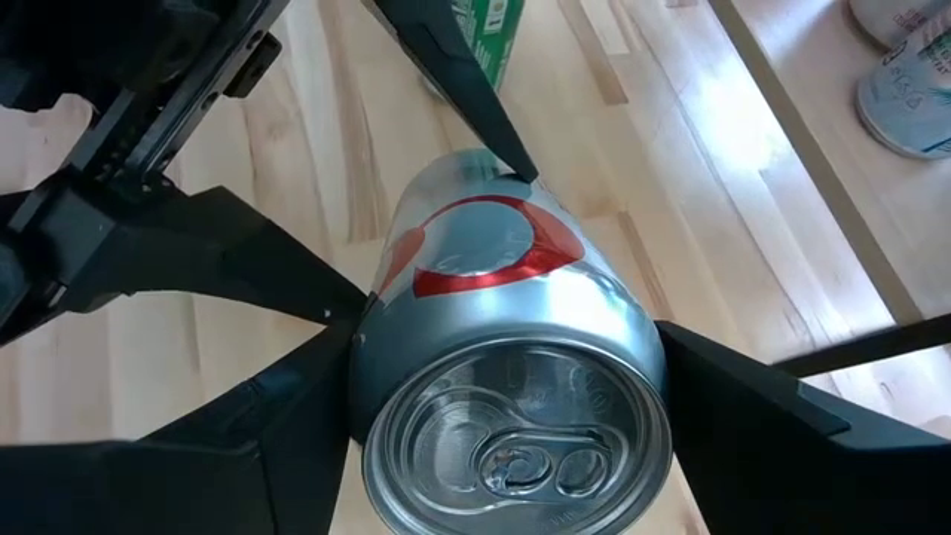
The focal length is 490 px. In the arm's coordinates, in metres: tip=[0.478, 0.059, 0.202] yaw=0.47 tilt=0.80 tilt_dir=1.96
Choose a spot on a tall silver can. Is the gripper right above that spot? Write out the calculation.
Tall silver can: at (510, 416)
Going straight down, the gripper lands at: (519, 344)
Gap right in the image ≈ -0.005 m
Gap up in the image ≈ -0.019 m
Image right, in the arm's axes = (cos(yaw), sin(yaw)) = (cos(0.47), sin(0.47)) = (0.892, 0.453)
Image up, in the arm's axes = (-sin(yaw), cos(yaw)) = (-0.453, 0.892)
Move = gap right * image right + gap up * image up = -0.005 * (0.892, 0.453) + (-0.019) * (-0.453, 0.892) = (0.004, -0.019) m
Goal = tip + move = (0.478, 0.059) + (0.004, -0.019) = (0.482, 0.040) m
Length of the move = sqrt(0.004^2 + (-0.019)^2) = 0.019 m
Lined up (within 0.02 m)? 0.019 < 0.02, so yes
